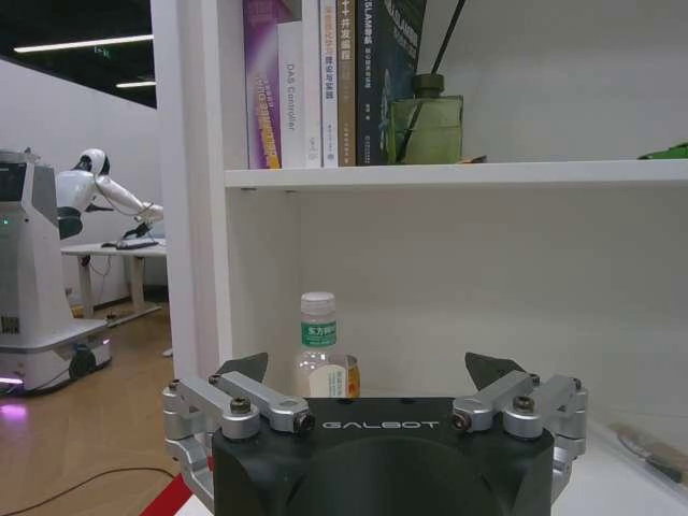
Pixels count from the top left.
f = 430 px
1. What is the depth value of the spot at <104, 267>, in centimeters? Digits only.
409.2
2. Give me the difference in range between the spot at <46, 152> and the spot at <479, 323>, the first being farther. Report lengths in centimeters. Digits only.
304.7
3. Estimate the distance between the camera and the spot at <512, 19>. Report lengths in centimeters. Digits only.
58.8
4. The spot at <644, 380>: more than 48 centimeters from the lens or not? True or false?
True
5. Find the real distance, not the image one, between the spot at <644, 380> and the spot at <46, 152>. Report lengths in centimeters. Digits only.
449.8
